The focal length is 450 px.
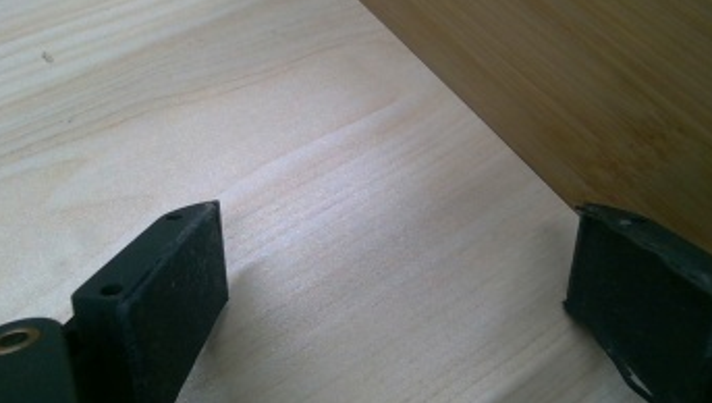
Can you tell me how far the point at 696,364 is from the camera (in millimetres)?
70

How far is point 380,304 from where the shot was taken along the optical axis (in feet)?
0.454

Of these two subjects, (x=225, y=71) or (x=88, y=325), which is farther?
(x=225, y=71)

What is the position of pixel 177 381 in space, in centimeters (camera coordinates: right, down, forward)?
(-3.2, 3.2, 8.1)

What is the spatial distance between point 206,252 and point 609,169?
117 millimetres

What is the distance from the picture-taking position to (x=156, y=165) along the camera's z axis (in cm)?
16.2

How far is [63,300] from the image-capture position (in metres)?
0.136

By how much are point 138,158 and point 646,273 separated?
158 millimetres

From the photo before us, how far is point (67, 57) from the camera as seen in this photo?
187mm

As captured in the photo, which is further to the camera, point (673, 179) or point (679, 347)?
point (673, 179)

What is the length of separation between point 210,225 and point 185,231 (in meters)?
0.011

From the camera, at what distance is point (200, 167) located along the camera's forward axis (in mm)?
161

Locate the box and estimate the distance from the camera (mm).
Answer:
(625, 73), 117 mm

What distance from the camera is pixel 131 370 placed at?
6.8cm

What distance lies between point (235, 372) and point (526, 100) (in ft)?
0.409

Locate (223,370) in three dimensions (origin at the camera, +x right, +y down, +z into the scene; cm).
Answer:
(-3.8, 4.9, 12.9)

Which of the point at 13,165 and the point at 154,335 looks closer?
the point at 154,335

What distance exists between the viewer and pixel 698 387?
70mm
